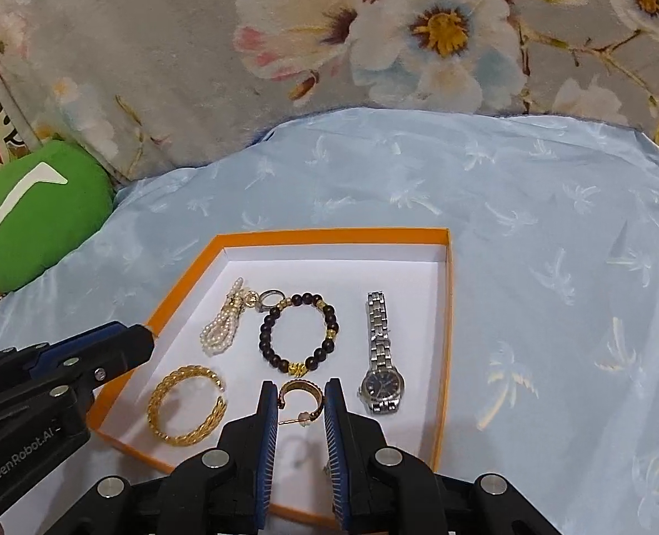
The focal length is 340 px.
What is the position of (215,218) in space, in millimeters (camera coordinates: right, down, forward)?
(-135, -61, 395)

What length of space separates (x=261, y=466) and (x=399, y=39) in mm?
439

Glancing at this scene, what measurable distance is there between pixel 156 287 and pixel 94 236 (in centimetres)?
25.3

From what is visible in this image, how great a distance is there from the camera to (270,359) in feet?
0.709

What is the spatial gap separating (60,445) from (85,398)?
29 mm

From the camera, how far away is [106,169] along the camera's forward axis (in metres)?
0.551

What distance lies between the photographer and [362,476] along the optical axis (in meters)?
0.071

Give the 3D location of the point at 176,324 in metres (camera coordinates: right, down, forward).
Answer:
(-0.123, 0.044, 0.255)

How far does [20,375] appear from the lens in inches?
4.16

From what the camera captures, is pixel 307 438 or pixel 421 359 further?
pixel 421 359

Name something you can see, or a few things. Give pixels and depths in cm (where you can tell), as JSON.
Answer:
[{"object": "pale blue cloth", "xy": [578, 279], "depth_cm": 21.3}, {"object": "silver watch", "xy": [380, 363], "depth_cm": 19.6}, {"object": "whole gold bangle", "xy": [187, 404]}, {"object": "orange tray", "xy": [445, 335]}, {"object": "small ring", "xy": [272, 299]}, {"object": "green cushion", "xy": [33, 218], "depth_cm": 44.1}]

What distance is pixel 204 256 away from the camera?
29.4cm

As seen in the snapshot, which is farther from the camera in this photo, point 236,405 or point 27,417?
point 236,405

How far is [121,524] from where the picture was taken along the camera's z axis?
0.151 feet

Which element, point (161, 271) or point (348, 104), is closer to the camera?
point (161, 271)

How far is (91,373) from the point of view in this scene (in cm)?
10.5

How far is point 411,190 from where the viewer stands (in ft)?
1.099

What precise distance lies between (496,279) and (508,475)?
0.145 m
